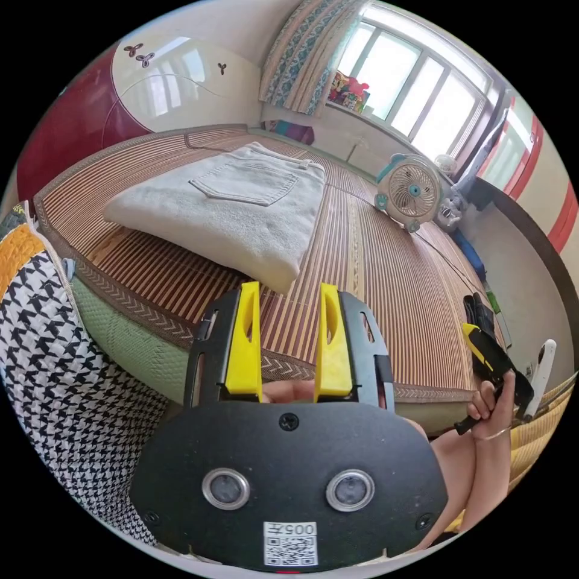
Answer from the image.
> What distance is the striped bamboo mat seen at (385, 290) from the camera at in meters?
around 0.363 meters
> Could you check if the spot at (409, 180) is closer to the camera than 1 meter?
yes
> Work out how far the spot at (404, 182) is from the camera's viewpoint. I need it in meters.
around 0.569 meters
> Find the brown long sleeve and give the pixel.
No brown long sleeve in view, so I can't say.
